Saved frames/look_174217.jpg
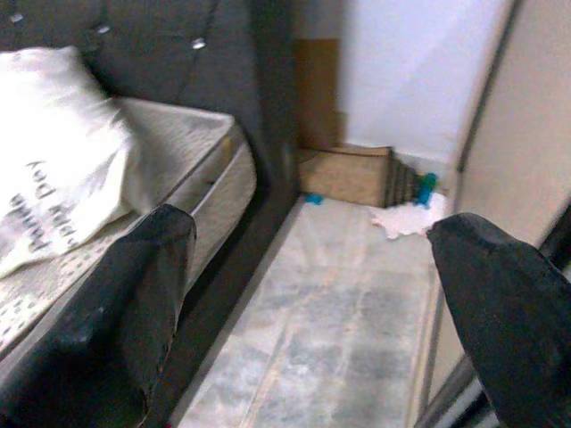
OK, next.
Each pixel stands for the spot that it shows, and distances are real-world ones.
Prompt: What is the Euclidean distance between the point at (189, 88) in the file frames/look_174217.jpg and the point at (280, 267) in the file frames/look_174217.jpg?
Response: 54.0 cm

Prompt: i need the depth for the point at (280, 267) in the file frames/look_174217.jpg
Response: 105.3 cm

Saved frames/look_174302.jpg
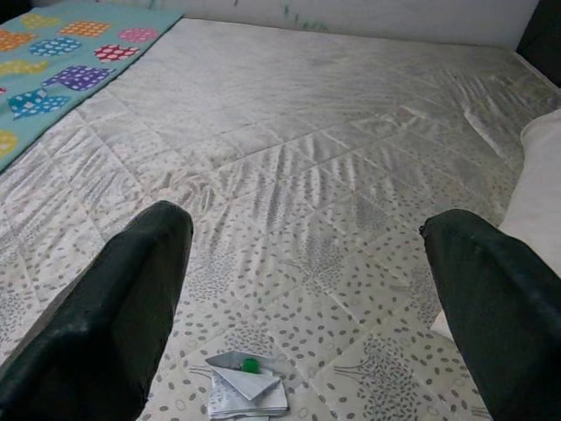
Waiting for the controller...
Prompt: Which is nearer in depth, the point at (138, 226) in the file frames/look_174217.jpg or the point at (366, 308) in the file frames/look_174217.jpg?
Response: the point at (138, 226) in the file frames/look_174217.jpg

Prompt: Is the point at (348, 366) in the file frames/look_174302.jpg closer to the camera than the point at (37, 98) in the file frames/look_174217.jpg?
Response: yep

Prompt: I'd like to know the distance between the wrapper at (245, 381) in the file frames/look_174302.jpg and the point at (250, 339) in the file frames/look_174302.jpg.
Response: 6.2 cm

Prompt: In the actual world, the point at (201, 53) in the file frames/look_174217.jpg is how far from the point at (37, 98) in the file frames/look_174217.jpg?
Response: 34.4 cm

